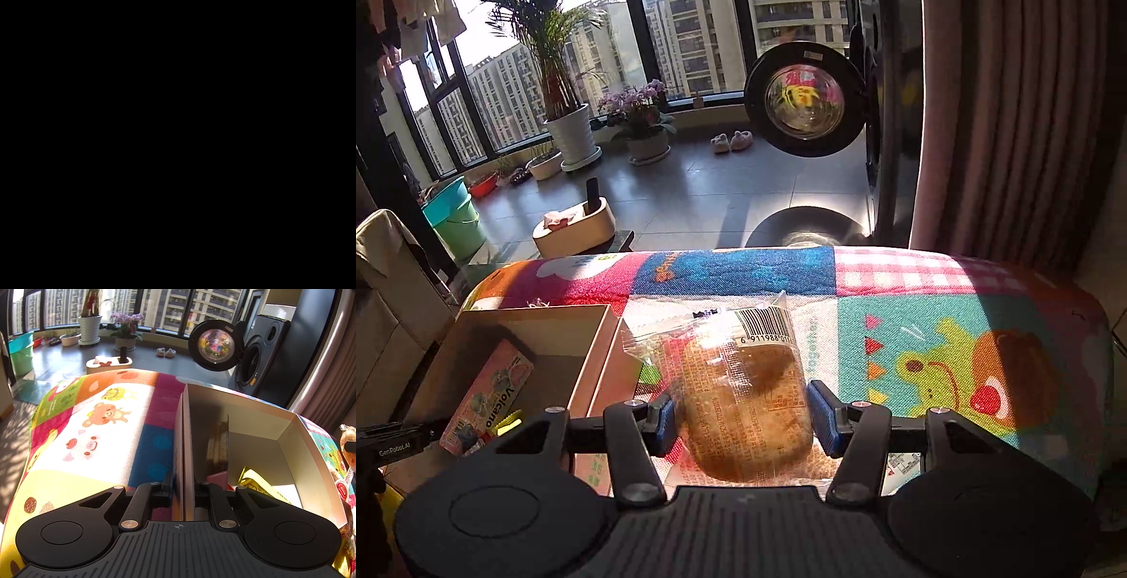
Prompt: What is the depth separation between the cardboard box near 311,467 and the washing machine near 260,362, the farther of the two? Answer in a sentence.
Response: With the cardboard box near 311,467 set to zero depth, the washing machine near 260,362 sits at 76.3 centimetres.

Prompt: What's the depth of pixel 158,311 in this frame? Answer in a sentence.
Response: Relative to the camera, pixel 158,311 sits at a depth of 181.1 centimetres.

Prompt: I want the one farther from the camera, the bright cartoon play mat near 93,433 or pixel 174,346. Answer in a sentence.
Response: Of the two, the bright cartoon play mat near 93,433 and pixel 174,346, the farther is pixel 174,346.

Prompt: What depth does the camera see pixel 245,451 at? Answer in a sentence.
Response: The distance from the camera to pixel 245,451 is 23.3 centimetres.

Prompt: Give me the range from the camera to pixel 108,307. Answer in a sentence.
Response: In camera coordinates, pixel 108,307 has a depth of 163.1 centimetres.

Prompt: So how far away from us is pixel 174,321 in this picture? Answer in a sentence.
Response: The z-distance from the camera to pixel 174,321 is 190.5 centimetres.

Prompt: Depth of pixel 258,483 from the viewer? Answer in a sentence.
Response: Along the camera's viewing axis, pixel 258,483 is 17.4 centimetres out.

